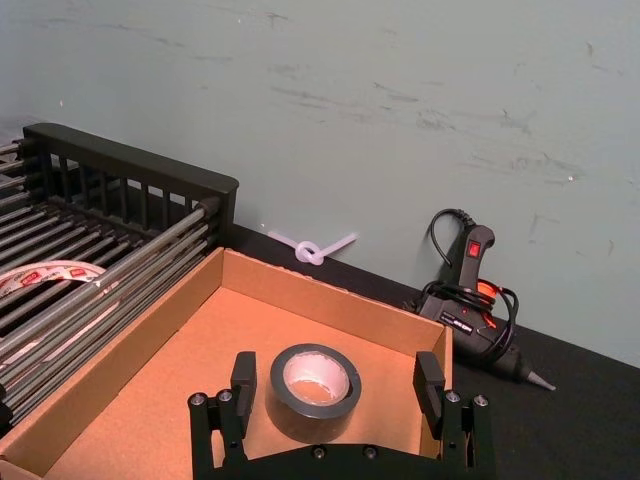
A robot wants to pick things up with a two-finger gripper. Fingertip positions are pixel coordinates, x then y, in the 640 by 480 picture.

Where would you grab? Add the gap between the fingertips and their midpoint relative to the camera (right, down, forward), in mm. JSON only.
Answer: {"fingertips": [[253, 381], [370, 414]], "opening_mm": 81, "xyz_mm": [-8, 102, 262]}

